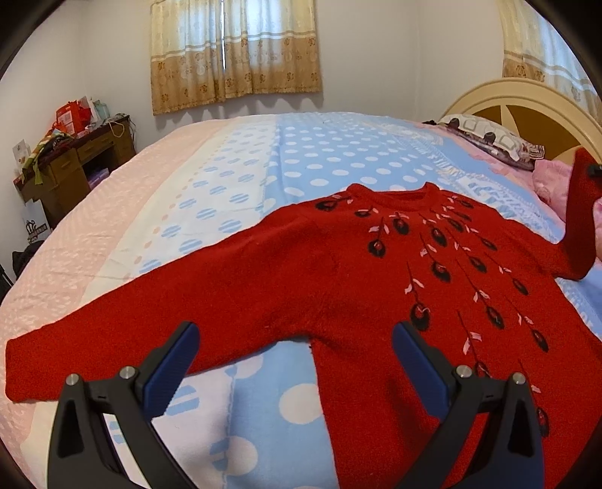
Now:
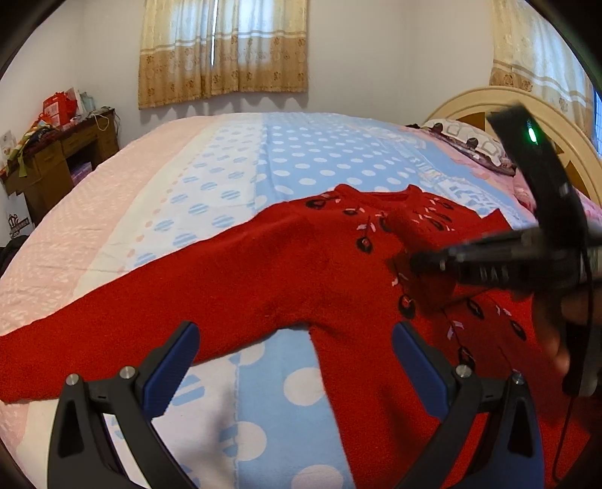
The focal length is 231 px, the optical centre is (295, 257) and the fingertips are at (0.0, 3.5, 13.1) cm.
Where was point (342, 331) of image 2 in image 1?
[346, 344]
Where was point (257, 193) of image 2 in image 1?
[266, 195]
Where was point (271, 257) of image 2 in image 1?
[275, 264]
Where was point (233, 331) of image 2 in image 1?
[231, 343]
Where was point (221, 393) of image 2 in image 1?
[214, 406]
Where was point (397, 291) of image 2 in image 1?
[409, 299]
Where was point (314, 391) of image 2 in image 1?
[310, 409]
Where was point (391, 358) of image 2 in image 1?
[399, 372]
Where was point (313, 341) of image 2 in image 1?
[313, 355]
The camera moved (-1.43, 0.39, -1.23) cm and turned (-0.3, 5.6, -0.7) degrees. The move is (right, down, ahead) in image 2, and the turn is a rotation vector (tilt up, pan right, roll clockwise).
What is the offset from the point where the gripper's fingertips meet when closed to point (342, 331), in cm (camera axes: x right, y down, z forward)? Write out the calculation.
Match in image 1: (346, 344)
Lens distortion: small
With the camera's turn undone = (346, 344) rotated by (0.3, -5.6, 0.7) degrees = (322, 342)
Disparity in x = 322 − 342 = -20 px
Pixels from centre = 322 − 295 = 27 px
Depth = (focal length × move right − pixels from centre × move ahead) ÷ disparity = (231 × (-1.43) − 27 × (-1.23)) ÷ (-20) = (-330.33 − (-33.21)) ÷ (-20) = -297.12 ÷ (-20) = 14.9 cm
Right of the camera ≈ 3.2 cm
Down from the camera ≈ 5.0 cm
From the fingertips = (right, down, depth) − fingertips = (3.2, 5.0, 14.9) − (0.0, 3.5, 13.1) = (3.2, 1.5, 1.8) cm
Between the fingers? no
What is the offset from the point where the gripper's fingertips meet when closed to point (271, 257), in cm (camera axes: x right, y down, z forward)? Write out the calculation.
Match in image 1: (275, 264)
Lens distortion: small
With the camera's turn undone = (275, 264) rotated by (0.3, -5.6, 0.7) degrees = (252, 262)
Disparity in x = 252 − 271 = -19 px
Pixels from centre = 252 − 295 = -43 px
Depth = (focal length × move right − pixels from centre × move ahead) ÷ disparity = (231 × (-1.43) − (-43) × (-1.23)) ÷ (-19) = (-330.33 − 52.89) ÷ (-19) = -383.22 ÷ (-19) = 20.2 cm
Right of the camera = (x − centre x) × depth ÷ focal length = (271 − 295) × 20.2 ÷ 231 = -2.1 cm
Down from the camera = (y − centre y) × depth ÷ focal length = (257 − 257) × 20.2 ÷ 231 = 0.0 cm
From the fingertips = (right, down, depth) − fingertips = (-2.1, 0.0, 20.2) − (0.0, 3.5, 13.1) = (-2.1, -3.5, 7.1) cm
Between the fingers? no
